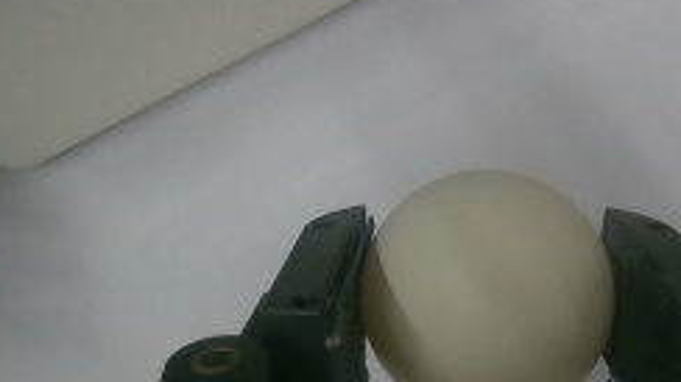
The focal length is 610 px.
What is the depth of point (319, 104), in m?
0.261
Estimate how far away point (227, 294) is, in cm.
23.9
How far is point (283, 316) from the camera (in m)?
0.073
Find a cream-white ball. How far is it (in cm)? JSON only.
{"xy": [481, 271], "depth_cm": 8.4}
